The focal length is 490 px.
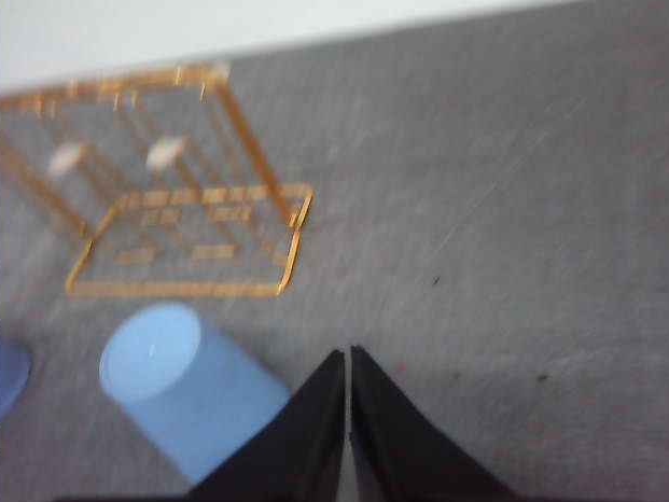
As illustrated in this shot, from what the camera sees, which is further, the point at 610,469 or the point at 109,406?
the point at 109,406

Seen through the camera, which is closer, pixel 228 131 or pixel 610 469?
pixel 610 469

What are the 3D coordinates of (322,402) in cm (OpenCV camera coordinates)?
(-0.2, 2.9, 9.5)

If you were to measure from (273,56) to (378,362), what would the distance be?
0.523 m

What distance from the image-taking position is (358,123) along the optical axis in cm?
53.8

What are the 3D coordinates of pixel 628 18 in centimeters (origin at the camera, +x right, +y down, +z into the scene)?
(33.3, -26.3, 54.3)

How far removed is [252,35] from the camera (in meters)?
0.725

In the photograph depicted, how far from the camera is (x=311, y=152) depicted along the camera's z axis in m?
0.525

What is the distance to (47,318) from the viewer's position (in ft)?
1.500

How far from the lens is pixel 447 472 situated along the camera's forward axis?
0.236ft

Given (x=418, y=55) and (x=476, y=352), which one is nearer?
(x=476, y=352)

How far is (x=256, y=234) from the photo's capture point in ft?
1.515

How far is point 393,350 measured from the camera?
0.345 meters

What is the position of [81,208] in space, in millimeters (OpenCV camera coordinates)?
(-287, -48, 564)

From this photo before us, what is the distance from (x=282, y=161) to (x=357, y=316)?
226 millimetres

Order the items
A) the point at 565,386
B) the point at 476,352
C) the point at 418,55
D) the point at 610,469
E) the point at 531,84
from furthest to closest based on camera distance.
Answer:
1. the point at 418,55
2. the point at 531,84
3. the point at 476,352
4. the point at 565,386
5. the point at 610,469

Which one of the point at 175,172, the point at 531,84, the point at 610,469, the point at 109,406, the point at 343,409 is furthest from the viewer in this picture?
the point at 175,172

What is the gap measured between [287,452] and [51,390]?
0.400 metres

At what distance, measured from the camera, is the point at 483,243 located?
1.271 ft

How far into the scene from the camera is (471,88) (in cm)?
52.8

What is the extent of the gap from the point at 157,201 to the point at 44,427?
0.808 feet

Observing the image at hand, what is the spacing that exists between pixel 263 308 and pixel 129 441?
0.133 metres

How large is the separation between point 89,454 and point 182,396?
0.155 m
